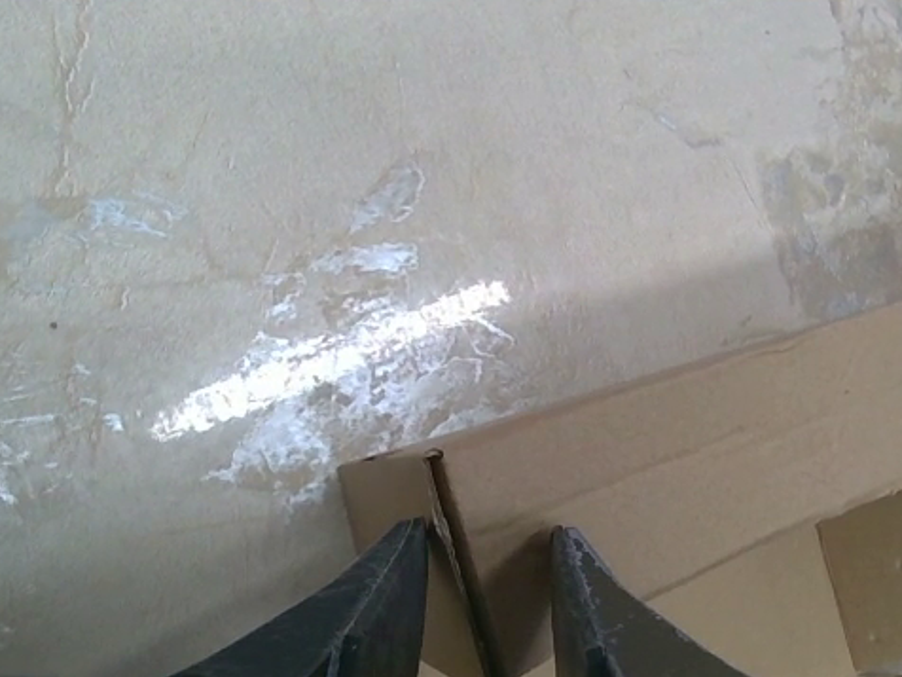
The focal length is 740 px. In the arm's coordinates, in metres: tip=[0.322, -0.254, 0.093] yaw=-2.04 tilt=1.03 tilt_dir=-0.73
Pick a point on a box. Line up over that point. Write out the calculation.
Box: at (739, 482)
Going straight down, the gripper lands at: (486, 539)
Gap right in the picture ≈ 0.060 m
Gap up in the picture ≈ 0.012 m
Picture right, in the arm's axes = (cos(yaw), sin(yaw)) = (cos(-2.04), sin(-2.04)) = (-0.452, -0.892)
Picture up, in the arm's axes = (-sin(yaw), cos(yaw)) = (0.892, -0.452)
Move = gap right * picture right + gap up * picture up = 0.060 * (-0.452, -0.892) + 0.012 * (0.892, -0.452) = (-0.016, -0.059) m
New position = tip + move = (0.322, -0.254) + (-0.016, -0.059) = (0.306, -0.313) m
Length of the move = sqrt((-0.016)^2 + (-0.059)^2) = 0.061 m
Already lined up (within 0.02 m)? 0.061 >= 0.02, so no
